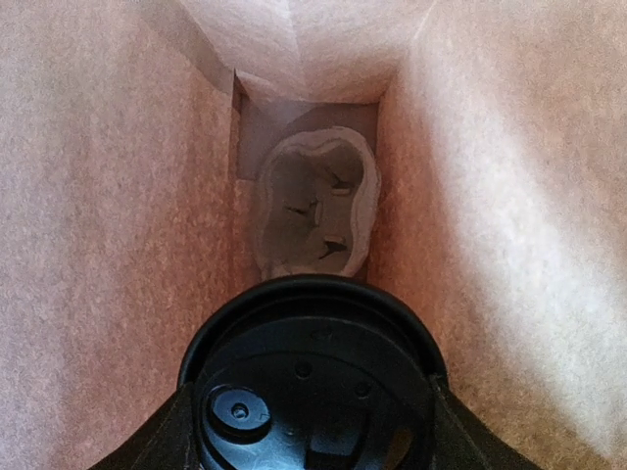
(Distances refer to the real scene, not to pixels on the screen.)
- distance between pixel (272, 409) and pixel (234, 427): 1.1 centimeters
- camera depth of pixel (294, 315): 8.2 centimeters
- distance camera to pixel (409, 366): 7.7 centimeters
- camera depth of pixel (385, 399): 7.5 centimeters
